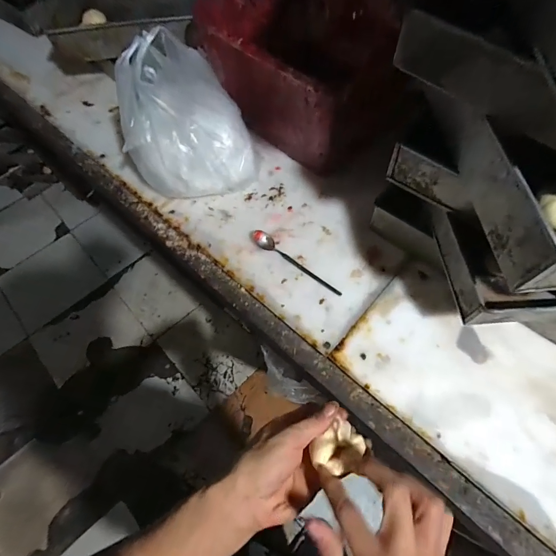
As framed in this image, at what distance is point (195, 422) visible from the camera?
1.291m

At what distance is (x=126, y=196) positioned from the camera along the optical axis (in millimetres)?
681

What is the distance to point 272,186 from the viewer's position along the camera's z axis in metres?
0.669

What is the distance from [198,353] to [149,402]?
254 mm

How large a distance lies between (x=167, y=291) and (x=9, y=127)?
0.982 metres

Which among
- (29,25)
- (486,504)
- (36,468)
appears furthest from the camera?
(36,468)

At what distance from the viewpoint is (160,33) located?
18.78 inches

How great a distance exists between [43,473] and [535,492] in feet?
4.674

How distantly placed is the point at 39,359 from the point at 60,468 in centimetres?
45.1

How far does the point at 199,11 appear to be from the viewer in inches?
24.37

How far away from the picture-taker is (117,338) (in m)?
1.426

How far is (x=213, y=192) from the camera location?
63.4 centimetres

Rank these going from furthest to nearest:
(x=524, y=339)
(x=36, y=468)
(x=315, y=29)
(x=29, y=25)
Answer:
(x=36, y=468) > (x=29, y=25) > (x=315, y=29) > (x=524, y=339)

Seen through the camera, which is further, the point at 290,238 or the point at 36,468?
the point at 36,468

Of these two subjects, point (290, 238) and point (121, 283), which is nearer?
point (290, 238)

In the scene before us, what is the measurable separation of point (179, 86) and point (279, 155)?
23.8 cm

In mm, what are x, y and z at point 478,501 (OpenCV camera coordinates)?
(252, 281, 433)

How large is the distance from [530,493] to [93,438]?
1321 mm

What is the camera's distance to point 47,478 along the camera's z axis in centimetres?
118.6

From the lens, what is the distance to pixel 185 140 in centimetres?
57.3

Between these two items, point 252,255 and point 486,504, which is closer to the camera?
point 486,504

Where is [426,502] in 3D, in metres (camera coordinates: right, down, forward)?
(0.104, 0.158, 0.243)

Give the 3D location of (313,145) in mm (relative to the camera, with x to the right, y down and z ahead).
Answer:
(63, -237, 616)
